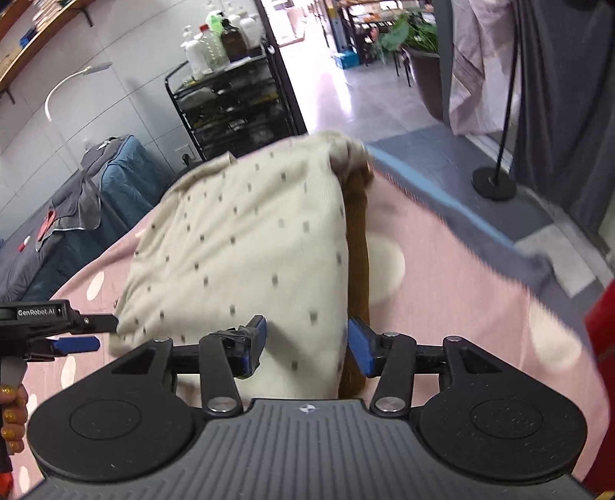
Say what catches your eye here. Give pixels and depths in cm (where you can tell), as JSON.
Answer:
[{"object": "garment", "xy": [246, 246]}, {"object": "blue-covered bed", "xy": [77, 200], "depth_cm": 74.3}, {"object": "black wire shelf rack", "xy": [234, 103]}]

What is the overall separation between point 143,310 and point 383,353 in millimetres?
197

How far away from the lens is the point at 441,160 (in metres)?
1.40

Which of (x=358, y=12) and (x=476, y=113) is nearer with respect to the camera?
(x=476, y=113)

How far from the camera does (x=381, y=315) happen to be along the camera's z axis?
206 mm

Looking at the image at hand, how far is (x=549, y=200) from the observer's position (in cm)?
85.1

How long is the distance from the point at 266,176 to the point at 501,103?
132.2cm

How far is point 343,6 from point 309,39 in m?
1.04

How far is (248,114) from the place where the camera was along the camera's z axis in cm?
85.5

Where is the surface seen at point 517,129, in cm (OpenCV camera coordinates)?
(79.9, -46.0, 81.1)

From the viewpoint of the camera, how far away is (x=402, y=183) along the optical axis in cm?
30.2

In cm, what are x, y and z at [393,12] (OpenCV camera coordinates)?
(106.1, -298.6, 258.8)

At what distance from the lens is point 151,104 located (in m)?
1.12

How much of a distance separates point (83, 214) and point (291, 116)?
0.80m

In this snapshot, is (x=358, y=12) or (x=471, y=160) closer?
(x=471, y=160)

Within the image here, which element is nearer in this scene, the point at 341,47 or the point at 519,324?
the point at 519,324

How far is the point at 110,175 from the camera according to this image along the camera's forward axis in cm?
84.6

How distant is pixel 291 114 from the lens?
34.99 inches
